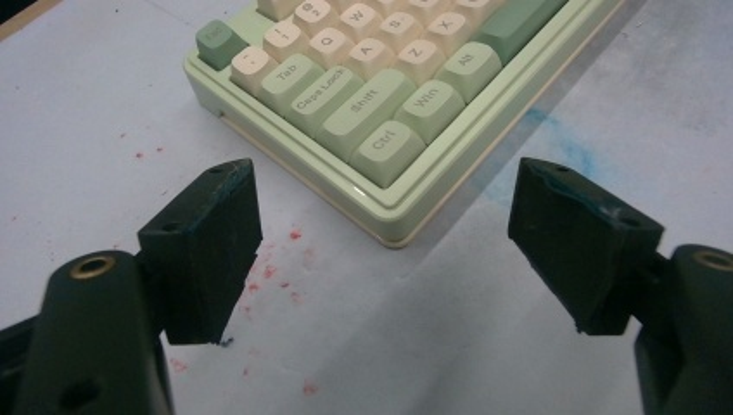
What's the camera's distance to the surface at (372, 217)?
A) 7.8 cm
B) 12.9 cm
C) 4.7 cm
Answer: B
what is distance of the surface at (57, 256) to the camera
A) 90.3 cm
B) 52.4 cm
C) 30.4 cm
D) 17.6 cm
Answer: D
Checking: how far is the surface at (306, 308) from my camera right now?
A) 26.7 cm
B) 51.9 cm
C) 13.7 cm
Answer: C
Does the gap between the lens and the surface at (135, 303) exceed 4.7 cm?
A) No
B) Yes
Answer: B
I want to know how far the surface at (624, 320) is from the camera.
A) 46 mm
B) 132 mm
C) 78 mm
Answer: C
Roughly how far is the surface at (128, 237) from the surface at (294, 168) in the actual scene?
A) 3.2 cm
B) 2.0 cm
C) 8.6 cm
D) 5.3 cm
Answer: C
